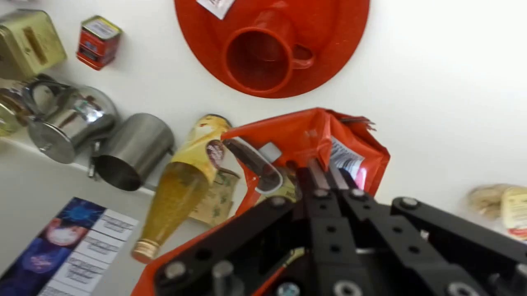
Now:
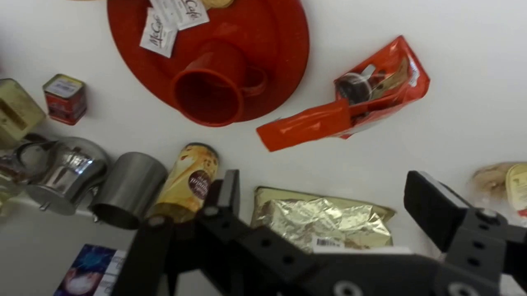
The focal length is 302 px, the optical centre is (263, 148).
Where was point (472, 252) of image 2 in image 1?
on the gripper
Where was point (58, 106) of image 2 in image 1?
[90, 46]
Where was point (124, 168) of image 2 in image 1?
[136, 125]
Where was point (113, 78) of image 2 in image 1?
[154, 30]
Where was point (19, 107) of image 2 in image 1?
[43, 41]
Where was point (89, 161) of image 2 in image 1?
[100, 113]
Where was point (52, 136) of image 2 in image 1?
[65, 81]
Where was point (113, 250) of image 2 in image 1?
[103, 208]
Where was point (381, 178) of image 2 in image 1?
[385, 183]
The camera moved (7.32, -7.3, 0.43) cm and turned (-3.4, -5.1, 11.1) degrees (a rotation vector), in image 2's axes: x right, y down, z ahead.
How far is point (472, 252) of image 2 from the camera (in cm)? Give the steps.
Same point in image 1: it moves with the camera, so can't triangulate
Depth ≈ 8.8 cm
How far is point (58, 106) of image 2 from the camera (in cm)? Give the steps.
Same point in image 1: (90, 46)
Lens distortion: small
Corrected for the turn = (90, 46) rotated by (3.4, 5.1, -11.1) degrees = (104, 63)
Parallax in x = 104 − 58 = 46 px
Pixels from centre = 104 − 263 = -159 px
Depth = (focal length × move right − pixels from centre × move ahead) ÷ parallax = (302 × 7.32 − (-159) × 0.43) ÷ 46 = (2210.64 − (-68.37)) ÷ 46 = 2279.01 ÷ 46 = 49.5 cm
